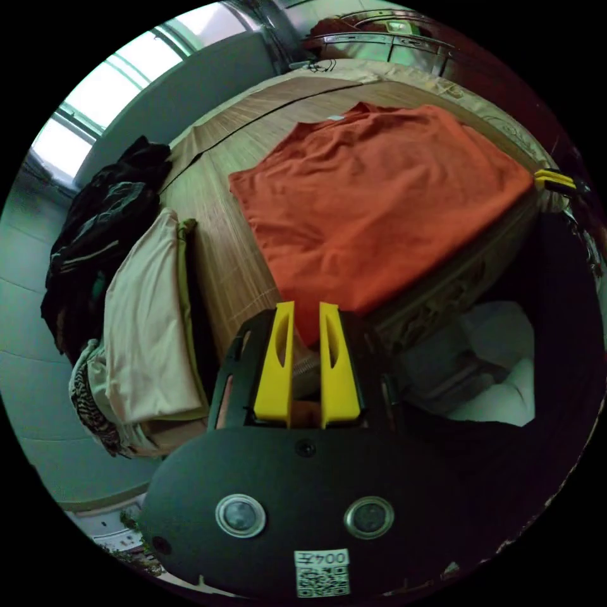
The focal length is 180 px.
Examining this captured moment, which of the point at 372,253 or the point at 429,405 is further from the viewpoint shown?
the point at 429,405

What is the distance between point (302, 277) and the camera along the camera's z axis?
0.26 meters

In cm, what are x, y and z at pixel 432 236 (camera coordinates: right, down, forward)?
(19.7, -11.2, 22.0)

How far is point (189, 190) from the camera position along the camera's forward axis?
0.48 m

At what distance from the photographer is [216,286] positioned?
34.1 cm

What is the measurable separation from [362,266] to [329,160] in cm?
27.3

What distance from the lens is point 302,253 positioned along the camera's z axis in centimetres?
28.1

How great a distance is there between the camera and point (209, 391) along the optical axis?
0.26 meters

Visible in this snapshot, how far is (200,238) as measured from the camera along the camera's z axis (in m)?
0.39

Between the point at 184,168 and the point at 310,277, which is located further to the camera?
the point at 184,168

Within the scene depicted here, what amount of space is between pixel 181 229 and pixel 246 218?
0.602 feet

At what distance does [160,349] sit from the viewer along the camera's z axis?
261 millimetres

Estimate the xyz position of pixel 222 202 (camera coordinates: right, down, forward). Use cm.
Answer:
(-22.0, -28.4, 39.6)

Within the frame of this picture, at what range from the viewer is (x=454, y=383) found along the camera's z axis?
589 mm

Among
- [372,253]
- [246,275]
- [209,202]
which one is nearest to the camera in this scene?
[372,253]

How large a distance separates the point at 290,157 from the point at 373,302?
16.07 inches

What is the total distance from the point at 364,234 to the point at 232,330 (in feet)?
0.91

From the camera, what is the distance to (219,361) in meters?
0.30

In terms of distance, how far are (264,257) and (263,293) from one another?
62 mm

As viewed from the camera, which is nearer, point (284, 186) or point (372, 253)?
point (372, 253)

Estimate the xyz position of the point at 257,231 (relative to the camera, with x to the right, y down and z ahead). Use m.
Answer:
(-0.090, -0.148, 0.311)

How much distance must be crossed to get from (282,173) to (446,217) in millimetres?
351

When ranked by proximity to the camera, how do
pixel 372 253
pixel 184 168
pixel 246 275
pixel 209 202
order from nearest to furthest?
1. pixel 372 253
2. pixel 246 275
3. pixel 209 202
4. pixel 184 168
